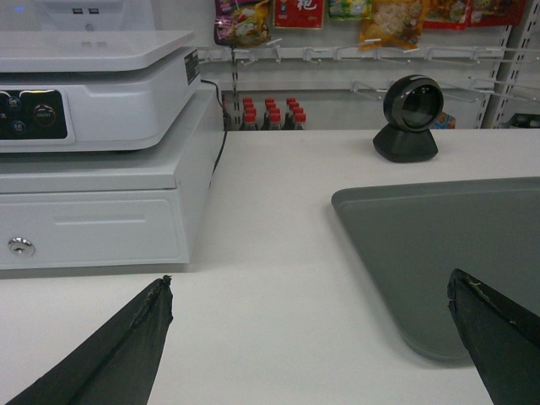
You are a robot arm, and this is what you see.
Along the gripper's forward direction, how far do the fingertips have left to the cash register located at <93, 143>? -> Approximately 18.6 cm
Which way should the end effector shift to line up with the cash register located at <93, 143>, left or right? -> Left
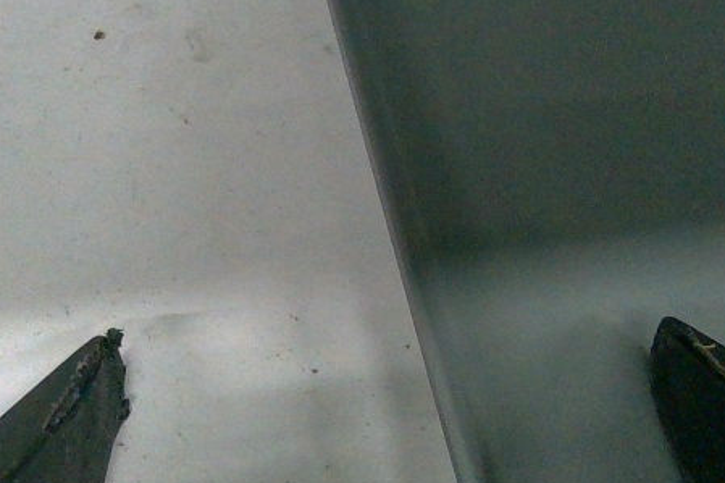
Along the gripper's forward direction, how far do the fingertips have left to the silver tray located at <599, 130>? -> Approximately 4.8 cm
Which way should the end effector shift to line up with the silver tray located at <599, 130>, left or right? -> Right
